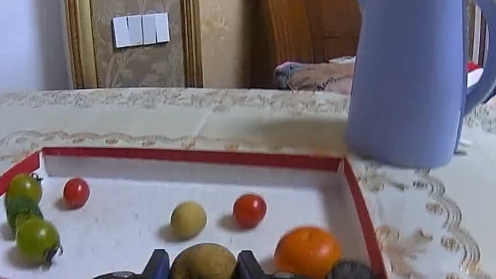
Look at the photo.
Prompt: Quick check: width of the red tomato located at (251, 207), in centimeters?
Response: 2.7 cm

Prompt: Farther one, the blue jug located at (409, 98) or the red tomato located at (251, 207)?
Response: The blue jug

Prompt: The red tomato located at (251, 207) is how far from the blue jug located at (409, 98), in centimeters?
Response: 23.1 cm

